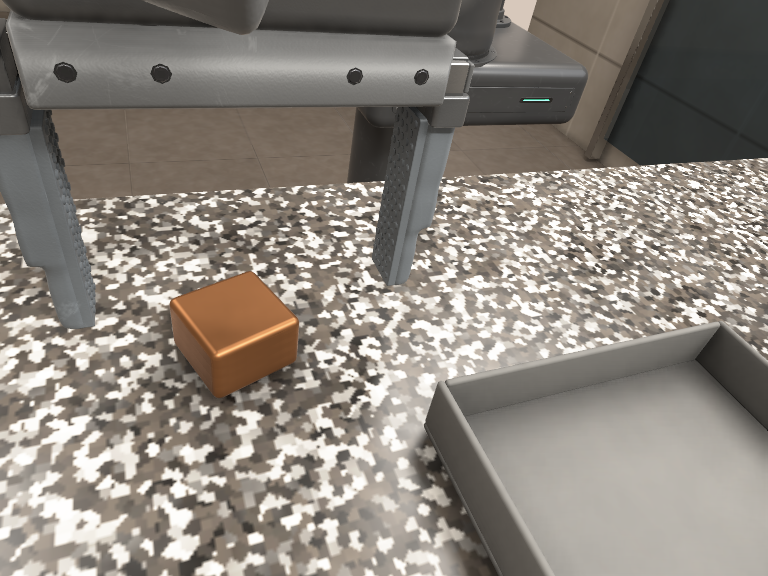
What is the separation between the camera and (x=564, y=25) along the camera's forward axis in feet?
8.690

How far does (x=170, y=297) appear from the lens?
250 mm

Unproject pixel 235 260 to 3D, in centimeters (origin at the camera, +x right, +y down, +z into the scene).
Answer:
(-7.5, -1.4, 27.7)

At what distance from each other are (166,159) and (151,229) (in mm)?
1880

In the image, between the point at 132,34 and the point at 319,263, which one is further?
the point at 319,263

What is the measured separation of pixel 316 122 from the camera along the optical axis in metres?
2.417

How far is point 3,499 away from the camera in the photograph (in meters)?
0.172

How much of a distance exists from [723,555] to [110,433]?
0.220m

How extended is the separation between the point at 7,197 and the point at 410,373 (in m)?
0.157

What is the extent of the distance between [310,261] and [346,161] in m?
1.966

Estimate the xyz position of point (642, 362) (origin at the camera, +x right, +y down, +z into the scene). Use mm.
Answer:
(116, 34, 247)

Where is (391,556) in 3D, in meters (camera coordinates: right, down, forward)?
(0.002, 0.087, 0.177)

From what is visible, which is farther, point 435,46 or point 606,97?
point 606,97

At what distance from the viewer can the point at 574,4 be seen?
2573mm

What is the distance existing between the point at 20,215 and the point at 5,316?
3.66 inches

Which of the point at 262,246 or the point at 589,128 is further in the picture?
the point at 589,128

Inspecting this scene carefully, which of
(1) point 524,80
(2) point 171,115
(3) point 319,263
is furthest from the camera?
(2) point 171,115

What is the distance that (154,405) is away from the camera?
0.206 meters

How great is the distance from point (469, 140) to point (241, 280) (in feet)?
7.980

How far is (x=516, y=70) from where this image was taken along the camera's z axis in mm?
743

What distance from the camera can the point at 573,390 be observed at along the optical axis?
9.46 inches

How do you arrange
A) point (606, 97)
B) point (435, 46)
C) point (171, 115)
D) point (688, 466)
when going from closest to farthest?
point (435, 46) → point (688, 466) → point (171, 115) → point (606, 97)

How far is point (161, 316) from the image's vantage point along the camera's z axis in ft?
0.789
